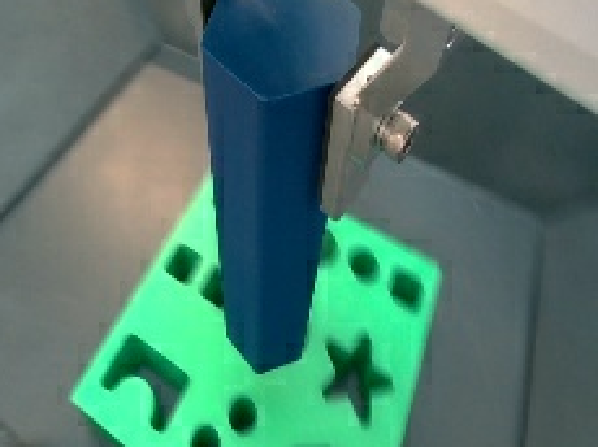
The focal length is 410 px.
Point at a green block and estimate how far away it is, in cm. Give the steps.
Position in the image: (170, 385)
Edge pixels: (111, 334), (407, 413)
Span in the image = sqrt((407 - 111)^2 + (413 - 334)^2) = 306 px
Physical span: about 24.2 cm
Distance = focal length * physical span / span in the image = 410 * 24.2 / 306 = 32.4 cm
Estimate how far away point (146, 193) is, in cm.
47.4
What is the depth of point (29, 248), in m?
0.436
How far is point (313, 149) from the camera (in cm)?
13.5
